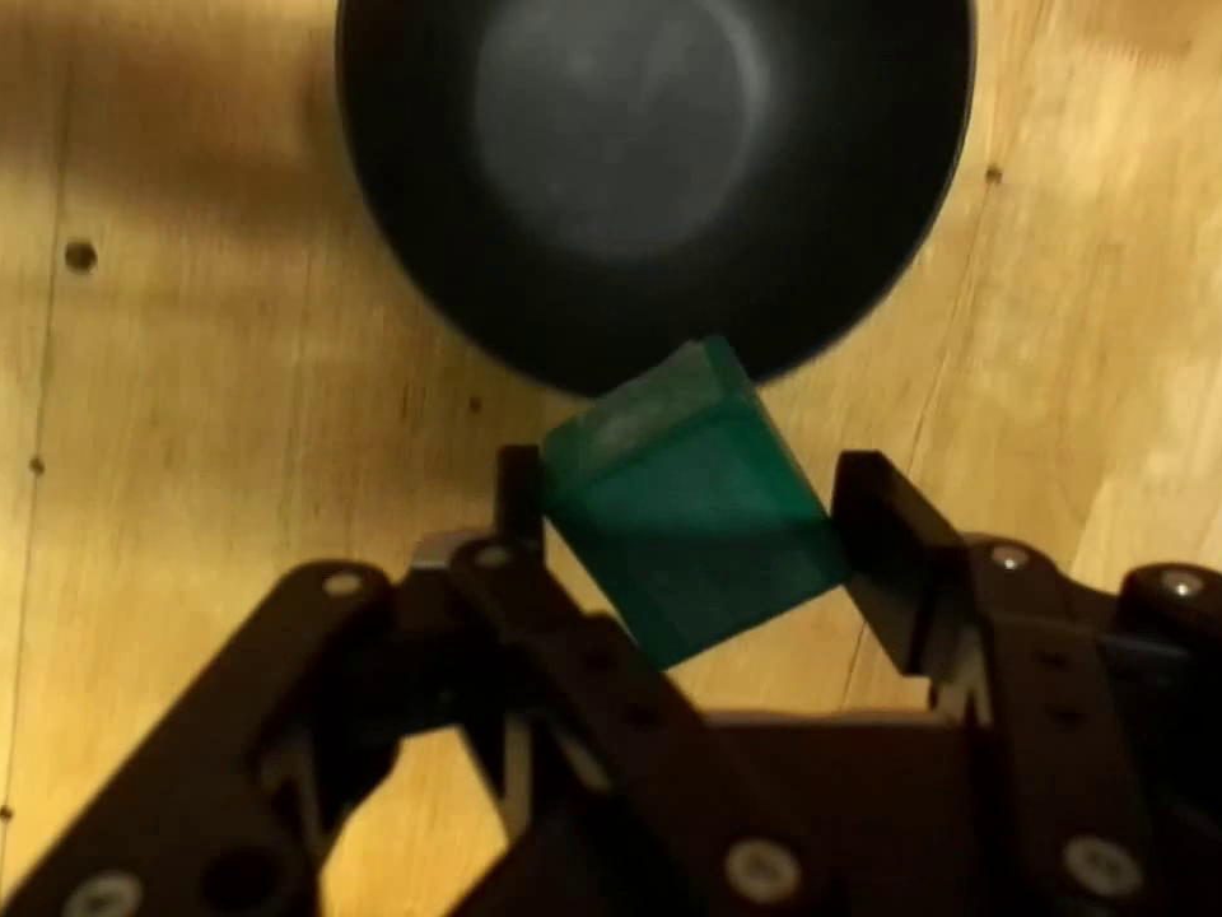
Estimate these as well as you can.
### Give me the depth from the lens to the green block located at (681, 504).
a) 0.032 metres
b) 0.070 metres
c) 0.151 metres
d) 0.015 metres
c

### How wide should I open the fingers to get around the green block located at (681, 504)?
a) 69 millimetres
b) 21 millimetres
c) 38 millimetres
c

